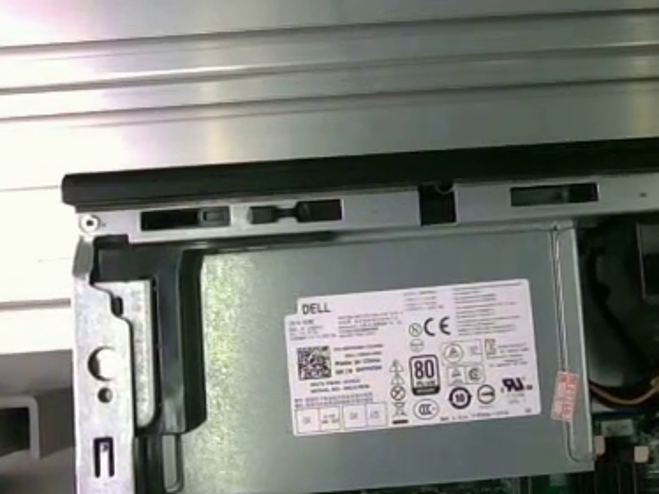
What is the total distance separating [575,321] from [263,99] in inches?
9.29

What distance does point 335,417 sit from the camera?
0.709 feet

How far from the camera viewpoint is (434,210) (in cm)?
21.0

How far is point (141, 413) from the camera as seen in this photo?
0.21 m

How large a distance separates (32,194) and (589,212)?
1.007 ft

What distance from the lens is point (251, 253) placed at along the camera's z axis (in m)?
0.22

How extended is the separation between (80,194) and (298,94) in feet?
0.65

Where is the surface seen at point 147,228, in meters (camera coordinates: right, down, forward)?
(-0.054, -0.005, 0.216)

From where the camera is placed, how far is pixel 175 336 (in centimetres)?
21.2

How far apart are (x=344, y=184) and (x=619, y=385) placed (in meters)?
0.22

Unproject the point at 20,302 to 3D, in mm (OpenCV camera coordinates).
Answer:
(-165, 30, 393)

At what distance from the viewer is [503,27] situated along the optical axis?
38.4 cm

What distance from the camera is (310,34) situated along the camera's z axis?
39.2 centimetres

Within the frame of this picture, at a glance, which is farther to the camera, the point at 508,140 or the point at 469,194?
the point at 508,140

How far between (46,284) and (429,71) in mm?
238

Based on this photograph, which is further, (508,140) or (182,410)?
(508,140)

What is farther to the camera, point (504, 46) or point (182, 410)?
point (504, 46)

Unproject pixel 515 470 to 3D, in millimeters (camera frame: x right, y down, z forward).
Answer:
(58, 69, 210)

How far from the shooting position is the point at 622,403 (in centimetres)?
30.9

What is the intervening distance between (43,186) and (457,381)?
0.910ft

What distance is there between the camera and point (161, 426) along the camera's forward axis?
21.0 cm
